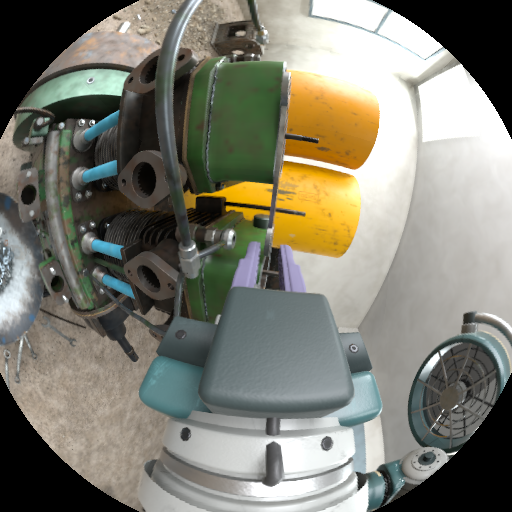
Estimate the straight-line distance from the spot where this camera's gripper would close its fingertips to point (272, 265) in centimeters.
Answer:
134.9

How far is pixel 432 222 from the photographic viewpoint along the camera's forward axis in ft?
4.558

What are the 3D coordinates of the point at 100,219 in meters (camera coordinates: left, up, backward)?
(0.312, 0.073, -0.233)

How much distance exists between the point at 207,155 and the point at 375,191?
2.770 m

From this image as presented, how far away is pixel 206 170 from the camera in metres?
0.133

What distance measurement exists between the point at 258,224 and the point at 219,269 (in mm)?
127

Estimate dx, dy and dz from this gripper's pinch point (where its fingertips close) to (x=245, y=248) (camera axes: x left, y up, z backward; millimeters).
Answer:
(26, 4, -30)

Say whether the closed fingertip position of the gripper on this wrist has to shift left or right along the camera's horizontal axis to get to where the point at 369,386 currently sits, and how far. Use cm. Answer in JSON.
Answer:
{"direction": "right", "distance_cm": 2.5}

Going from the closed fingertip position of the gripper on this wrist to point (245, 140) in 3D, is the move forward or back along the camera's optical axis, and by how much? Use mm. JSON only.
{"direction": "back", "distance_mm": 51}

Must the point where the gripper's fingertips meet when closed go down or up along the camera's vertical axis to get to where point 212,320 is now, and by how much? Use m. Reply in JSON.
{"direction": "down", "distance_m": 0.088}

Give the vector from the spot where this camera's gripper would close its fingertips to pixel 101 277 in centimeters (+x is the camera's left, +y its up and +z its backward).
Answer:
(30.8, -4.6, -5.9)

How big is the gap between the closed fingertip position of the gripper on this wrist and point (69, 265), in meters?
0.352

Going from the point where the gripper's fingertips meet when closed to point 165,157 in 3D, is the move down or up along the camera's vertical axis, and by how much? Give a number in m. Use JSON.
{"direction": "up", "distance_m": 0.030}

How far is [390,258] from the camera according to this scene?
2.348m

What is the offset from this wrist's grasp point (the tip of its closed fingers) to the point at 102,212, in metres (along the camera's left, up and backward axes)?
(0.322, 0.083, -0.066)

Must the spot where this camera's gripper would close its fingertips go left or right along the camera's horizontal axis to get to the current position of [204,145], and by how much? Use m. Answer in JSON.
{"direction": "left", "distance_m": 0.057}

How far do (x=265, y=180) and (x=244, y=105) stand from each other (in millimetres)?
72

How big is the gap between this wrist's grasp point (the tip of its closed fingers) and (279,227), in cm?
60.3

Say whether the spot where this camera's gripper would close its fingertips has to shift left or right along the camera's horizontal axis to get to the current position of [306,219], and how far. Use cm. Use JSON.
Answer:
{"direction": "right", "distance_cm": 20.6}

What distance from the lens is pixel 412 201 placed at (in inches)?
71.86
